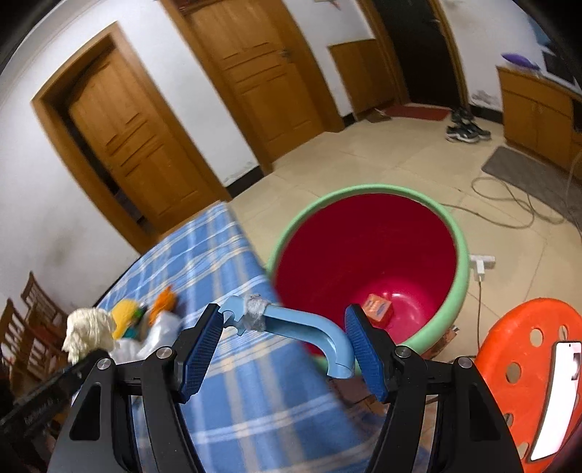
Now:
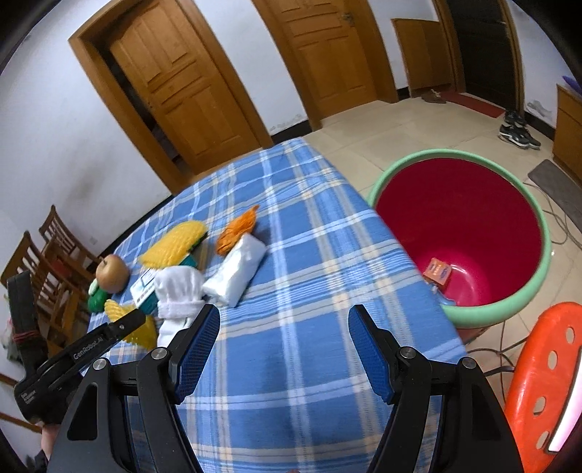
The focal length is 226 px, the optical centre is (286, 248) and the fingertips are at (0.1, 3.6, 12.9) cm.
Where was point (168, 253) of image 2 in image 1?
[113, 328]
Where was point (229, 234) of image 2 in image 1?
[154, 311]
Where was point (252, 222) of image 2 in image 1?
[166, 300]
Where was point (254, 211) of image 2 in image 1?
[168, 291]
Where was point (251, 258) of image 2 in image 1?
[168, 331]
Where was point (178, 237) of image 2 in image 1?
[117, 316]
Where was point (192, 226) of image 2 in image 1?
[125, 306]
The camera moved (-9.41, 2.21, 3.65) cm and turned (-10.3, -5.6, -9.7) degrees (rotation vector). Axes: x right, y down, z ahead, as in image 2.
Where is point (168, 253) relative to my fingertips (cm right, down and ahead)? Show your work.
Match in image 1: (113, 328)
Lens distortion: too large to triangulate
Depth by eye ≈ 22.2 cm
Right of the camera ≈ -12.8 cm
Down from the camera ≈ 0.5 cm
Offset = (right, down, depth) − fingertips = (-12.8, 0.5, 22.2) − (0.1, 3.6, 12.9) = (-12.9, -3.1, 9.3) cm
Is that point where the fingertips would close? no
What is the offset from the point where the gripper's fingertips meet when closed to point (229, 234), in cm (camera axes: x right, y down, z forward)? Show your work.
Match in image 1: (154, 311)
Lens distortion: too large to triangulate
Depth by eye ≈ 25.4 cm
Right of the camera ≈ -6.5 cm
Down from the camera ≈ -1.7 cm
Offset = (right, down, depth) − fingertips = (-6.5, -1.7, 25.4) − (0.1, 3.6, 12.9) = (-6.6, -5.3, 12.5) cm
Is that point where the fingertips would close? no
